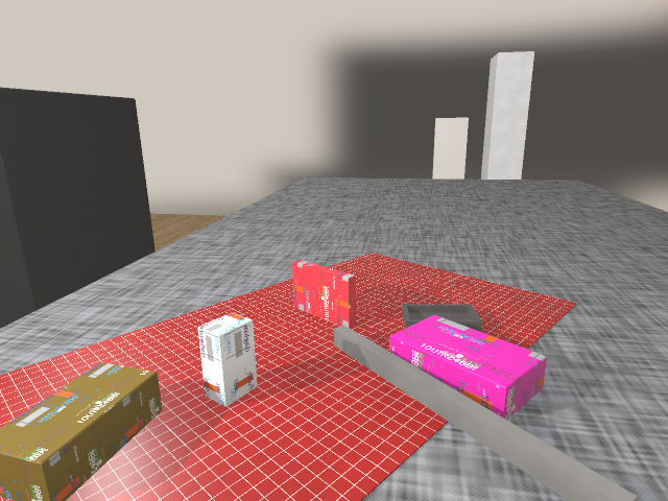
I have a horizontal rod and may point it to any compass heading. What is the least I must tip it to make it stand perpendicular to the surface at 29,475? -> 0°
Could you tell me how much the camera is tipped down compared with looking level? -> 16°
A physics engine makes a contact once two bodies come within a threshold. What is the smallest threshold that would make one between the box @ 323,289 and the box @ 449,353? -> 7.4 centimetres
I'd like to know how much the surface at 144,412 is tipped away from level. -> 90°
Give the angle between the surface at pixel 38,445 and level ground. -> 0°
